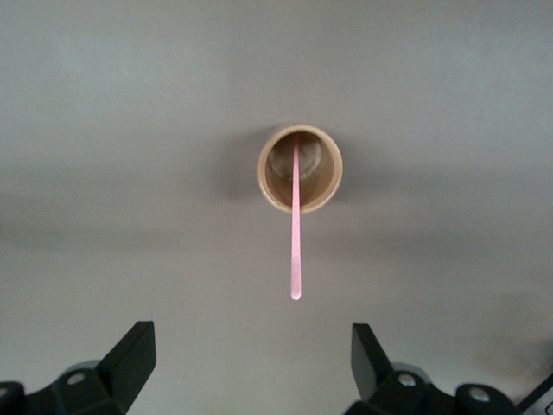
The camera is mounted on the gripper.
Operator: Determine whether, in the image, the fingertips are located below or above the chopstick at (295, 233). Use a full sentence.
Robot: In the image, the fingertips are below the chopstick at (295, 233).
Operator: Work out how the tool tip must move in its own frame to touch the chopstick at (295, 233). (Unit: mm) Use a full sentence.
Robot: Getting the fingertips onto the chopstick at (295, 233) requires moving 28 mm right, 22 mm up and 139 mm forward.
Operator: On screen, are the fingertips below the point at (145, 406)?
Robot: No.
